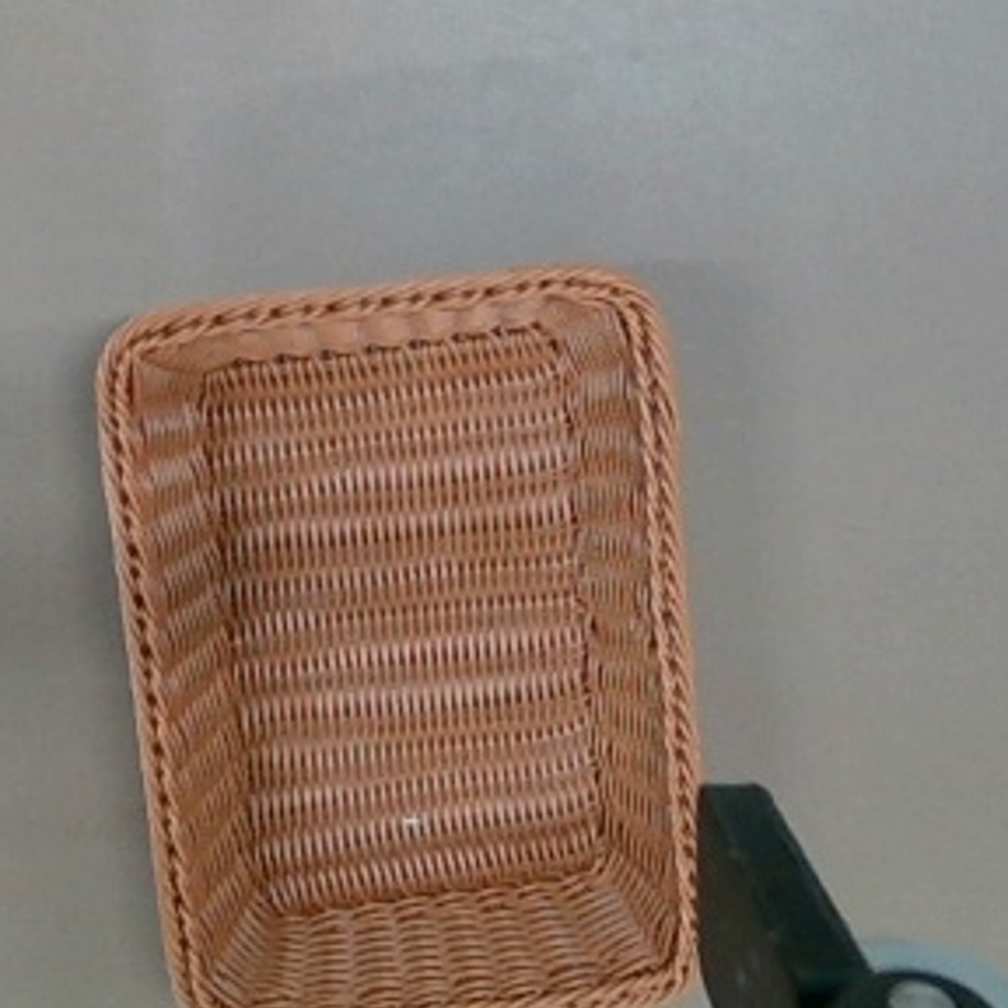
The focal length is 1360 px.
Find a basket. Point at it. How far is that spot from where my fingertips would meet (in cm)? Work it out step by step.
Where the fingertips would meet: pixel (301, 813), depth ~ 16.4 cm
Basket: pixel (393, 498), depth ~ 63.1 cm
Ahead = object depth - fingertip depth = 63.1 - 16.4 = 46.7 cm
Right of the fingertips ~ 1.2 cm
Down from the fingertips ~ 2.3 cm
Total distance = sqrt(ahead**2 + right**2 + down**2) = sqrt(46.7**2 + 1.2**2 + 2.3**2) = 46.8 cm
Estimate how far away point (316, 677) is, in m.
0.64
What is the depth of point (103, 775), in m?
0.65
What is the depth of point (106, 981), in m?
0.66
